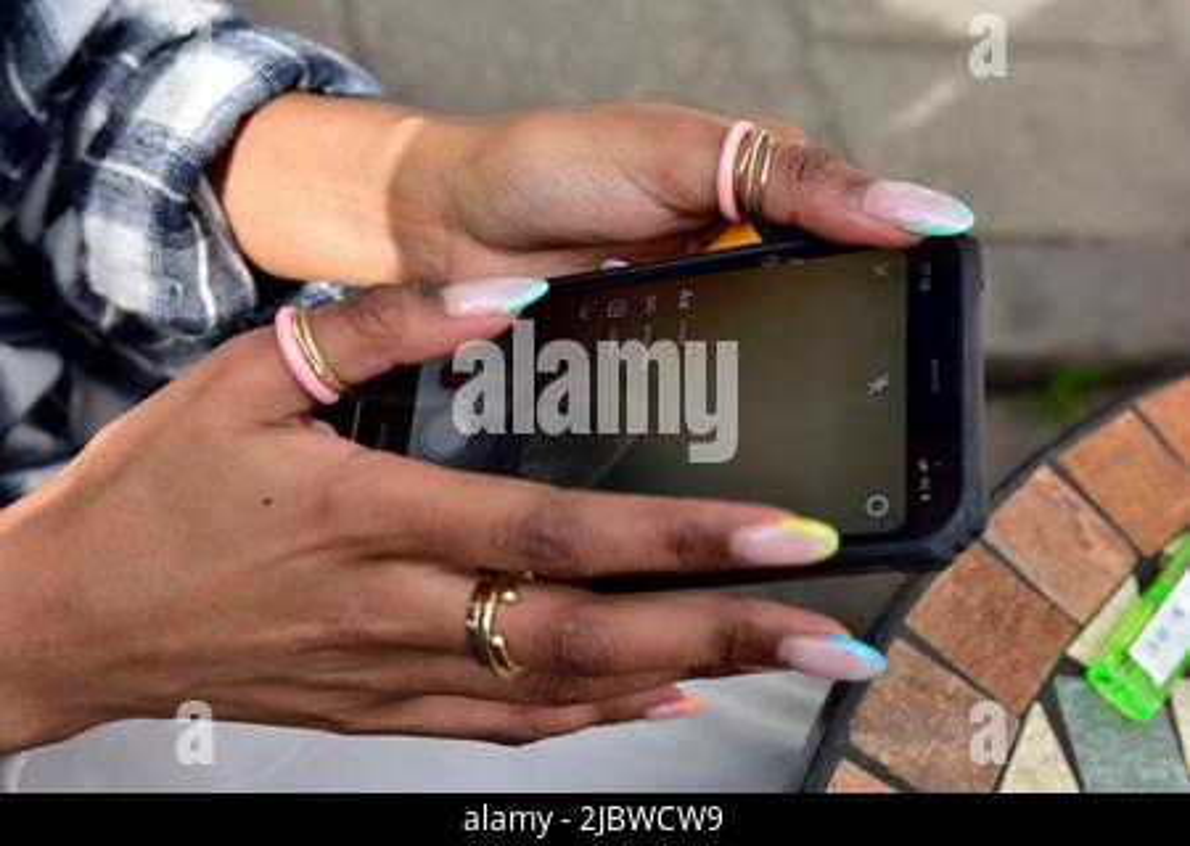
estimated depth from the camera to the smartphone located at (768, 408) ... 515 millimetres.
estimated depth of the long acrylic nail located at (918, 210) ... 498 millimetres.
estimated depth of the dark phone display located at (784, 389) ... 515 millimetres.
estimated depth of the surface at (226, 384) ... 486 millimetres.
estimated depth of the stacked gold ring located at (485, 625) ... 476 millimetres.
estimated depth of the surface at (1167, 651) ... 606 millimetres.
